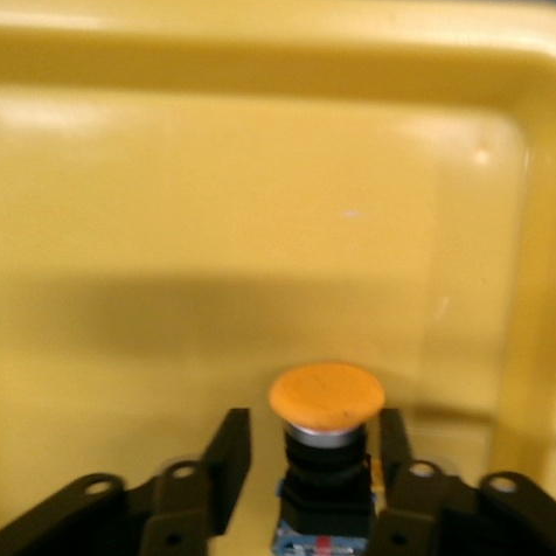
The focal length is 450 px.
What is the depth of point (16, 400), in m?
0.18
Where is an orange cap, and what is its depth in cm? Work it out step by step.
Pixel: (326, 397)
Edge pixels: (269, 397), (384, 397)
Size in the image = 384 - 269 = 115 px
Physical size ~ 3.9 cm
Distance from the camera = focal length * physical size / size in the image = 450 * 3.9 / 115 = 15.3 cm
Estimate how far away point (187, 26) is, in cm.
12.6
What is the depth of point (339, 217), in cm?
16.5
